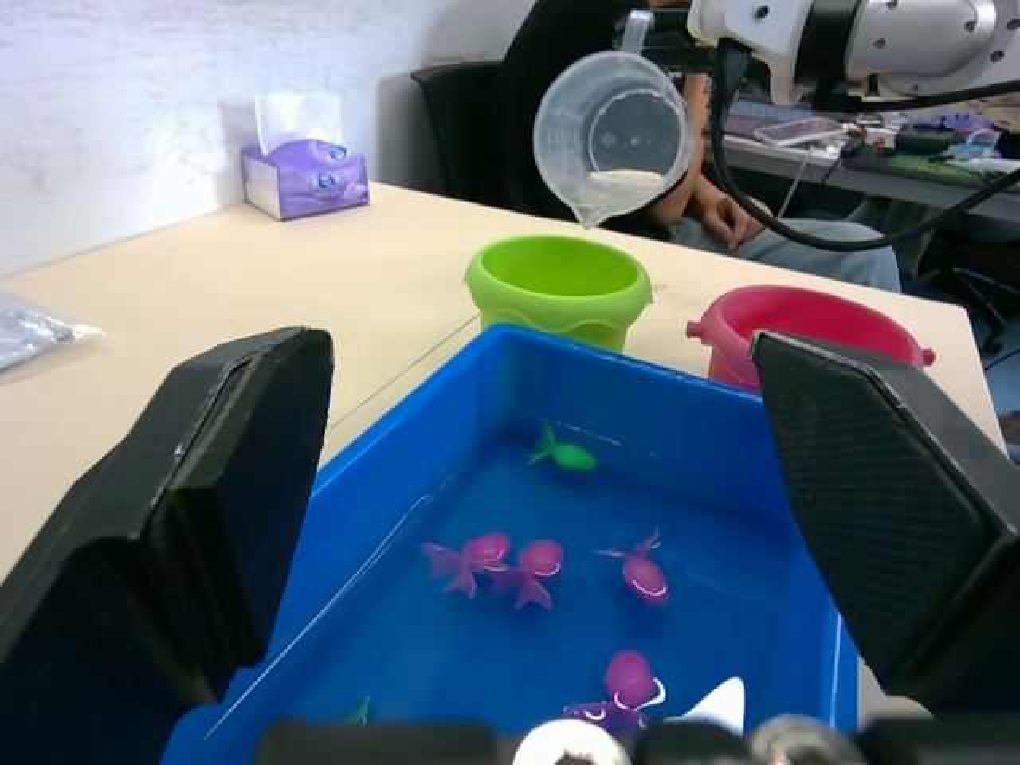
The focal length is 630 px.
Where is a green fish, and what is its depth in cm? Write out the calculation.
Location: (571, 458)
Edges: (537, 444), (589, 469)
Size in pixels = √((589 - 537)² + (469 - 444)²) = 58 px
Actual size ≈ 3.2 cm
Distance from the camera = focal length × actual size / size in pixels = 630 × 3.2 / 58 = 34.8 cm
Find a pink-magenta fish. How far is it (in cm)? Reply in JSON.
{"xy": [483, 550], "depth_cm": 28.1}
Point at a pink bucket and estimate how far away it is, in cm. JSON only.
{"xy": [784, 309], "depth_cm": 37.3}
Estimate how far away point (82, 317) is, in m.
0.486
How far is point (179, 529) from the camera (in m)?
0.058
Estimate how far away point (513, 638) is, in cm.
24.5
